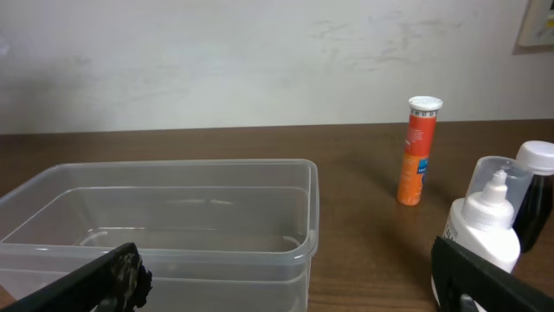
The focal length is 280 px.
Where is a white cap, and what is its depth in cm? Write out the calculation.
Position in the image: (535, 154)
Endpoints: (534, 140), (534, 173)
Span in the image = 173 - 140 = 33 px
Physical span: about 3.0 cm
Depth = focal length * physical span / span in the image = 280 * 3.0 / 33 = 25.5 cm
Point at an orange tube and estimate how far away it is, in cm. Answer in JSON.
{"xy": [426, 105], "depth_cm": 30.5}
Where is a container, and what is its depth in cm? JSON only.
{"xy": [218, 217], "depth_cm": 34.1}
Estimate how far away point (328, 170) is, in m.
0.461
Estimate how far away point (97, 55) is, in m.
0.617
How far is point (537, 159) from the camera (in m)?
0.245
